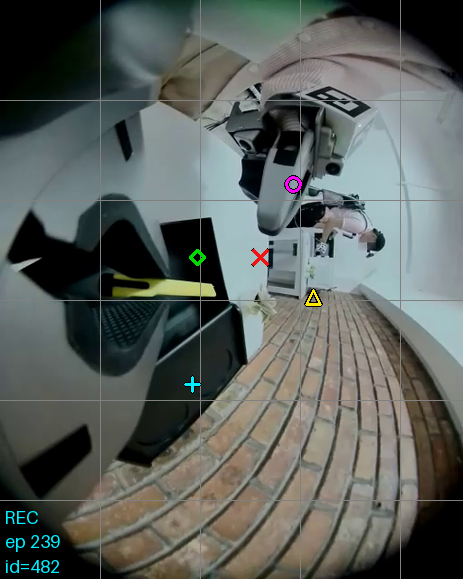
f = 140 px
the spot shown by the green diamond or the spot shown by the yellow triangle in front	spot shown by the green diamond
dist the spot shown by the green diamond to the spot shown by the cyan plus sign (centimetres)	18
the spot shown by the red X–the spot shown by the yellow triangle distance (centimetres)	109
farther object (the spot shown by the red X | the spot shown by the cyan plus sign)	spot shown by the red X
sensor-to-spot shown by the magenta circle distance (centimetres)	9
